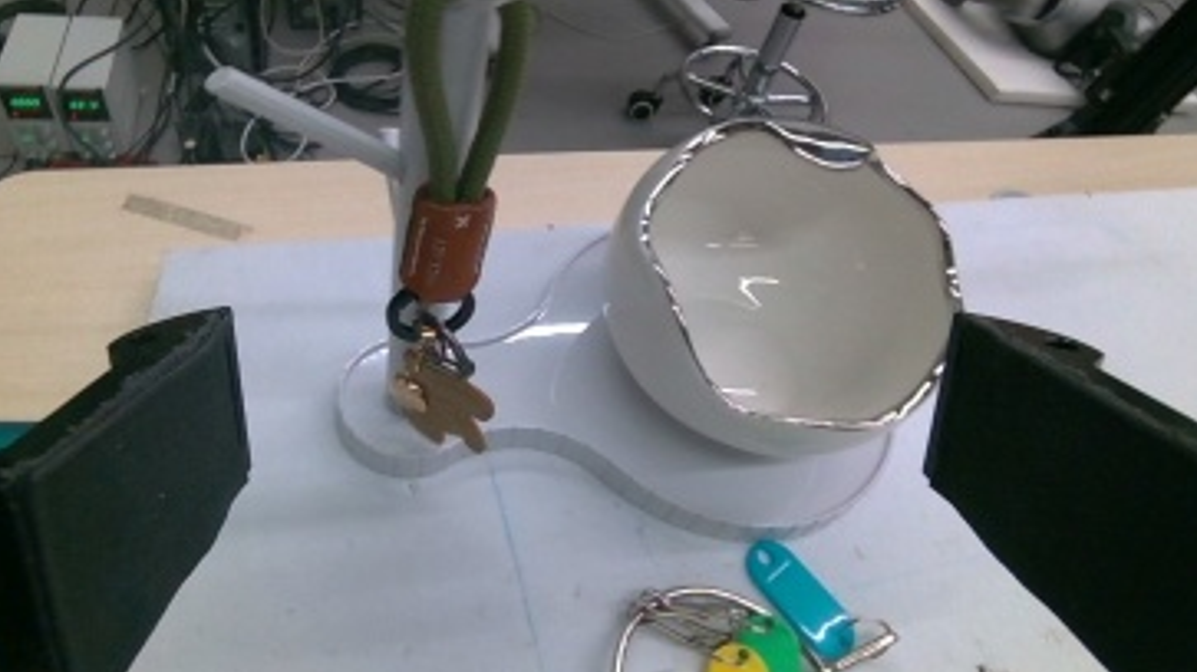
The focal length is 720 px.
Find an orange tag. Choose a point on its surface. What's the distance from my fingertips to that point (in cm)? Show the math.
Where the fingertips would meet: pixel (575, 347), depth ~ 11.4 cm
Orange tag: pixel (450, 225), depth ~ 18.7 cm
Ahead = object depth - fingertip depth = 18.7 - 11.4 = 7.3 cm
Right of the fingertips ~ -2.6 cm
Down from the fingertips ~ -2.7 cm
Total distance = sqrt(ahead**2 + right**2 + down**2) = sqrt(7.3**2 + (-2.6)**2 + (-2.7)**2) = 8.2 cm
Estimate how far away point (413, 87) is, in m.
0.160
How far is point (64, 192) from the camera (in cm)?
37.0
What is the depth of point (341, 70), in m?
1.481
